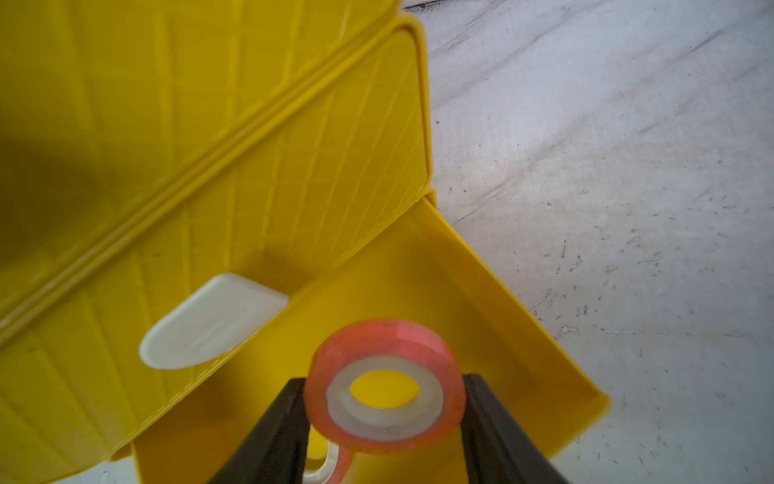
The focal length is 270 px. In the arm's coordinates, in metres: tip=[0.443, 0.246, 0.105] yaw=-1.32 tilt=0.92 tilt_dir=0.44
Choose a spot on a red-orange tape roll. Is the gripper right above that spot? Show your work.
Red-orange tape roll: pixel (396, 345)
Where the gripper would land: (415, 383)
Error right in the image ≈ 0.010 m (measured in the arm's xy plane; from this camera angle, the point appears left of the landing spot)
Error up in the image ≈ 0.012 m
Image right, in the arm's axes = (cos(yaw), sin(yaw)) = (cos(-1.32), sin(-1.32)) = (0.248, -0.969)
Image up, in the arm's axes = (-sin(yaw), cos(yaw)) = (0.969, 0.248)
Move = error right × image right + error up × image up = 0.010 × (0.248, -0.969) + 0.012 × (0.969, 0.248) = (0.014, -0.007) m
Goal = tip + move = (0.443, 0.246) + (0.014, -0.007) = (0.457, 0.239) m
Distance to move = √(0.014² + (-0.007)²) = 0.016 m
Lined up (within 0.02 m)? 0.016 < 0.02, so yes
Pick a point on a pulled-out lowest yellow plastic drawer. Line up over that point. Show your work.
Pulled-out lowest yellow plastic drawer: pixel (415, 276)
Where the gripper would land: (415, 383)
Error right in the image ≈ 0.003 m
Error up in the image ≈ 0.063 m
Image right, in the arm's axes = (cos(yaw), sin(yaw)) = (cos(-1.32), sin(-1.32)) = (0.248, -0.969)
Image up, in the arm's axes = (-sin(yaw), cos(yaw)) = (0.969, 0.248)
Move = error right × image right + error up × image up = 0.003 × (0.248, -0.969) + 0.063 × (0.969, 0.248) = (0.062, 0.013) m
Goal = tip + move = (0.443, 0.246) + (0.062, 0.013) = (0.505, 0.259) m
Distance to move = √(0.062² + 0.013²) = 0.063 m
Lined up before moving (within 0.02 m)? 0.063 ≥ 0.02, so no
